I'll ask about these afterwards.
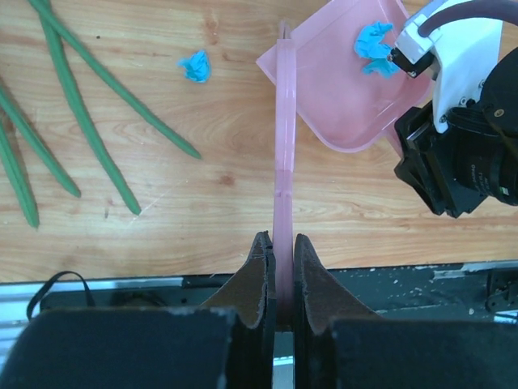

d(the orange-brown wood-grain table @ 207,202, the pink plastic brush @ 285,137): 27.4 cm
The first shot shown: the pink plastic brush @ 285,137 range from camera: 16.2 cm
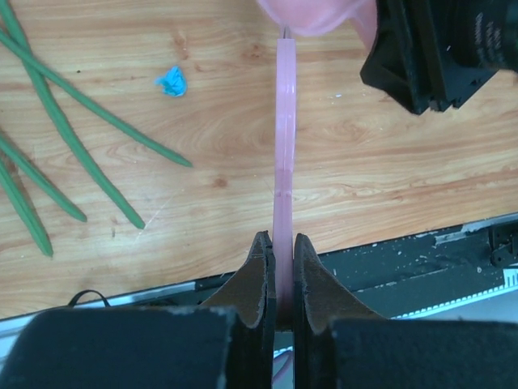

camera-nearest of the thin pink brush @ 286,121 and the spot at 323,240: the thin pink brush @ 286,121
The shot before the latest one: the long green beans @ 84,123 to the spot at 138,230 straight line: 12.8 cm
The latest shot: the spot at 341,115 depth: 47.4 cm
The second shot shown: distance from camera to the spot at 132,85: 42.1 cm
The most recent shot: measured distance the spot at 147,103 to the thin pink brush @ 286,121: 30.6 cm
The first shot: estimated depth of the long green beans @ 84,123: 38.0 cm
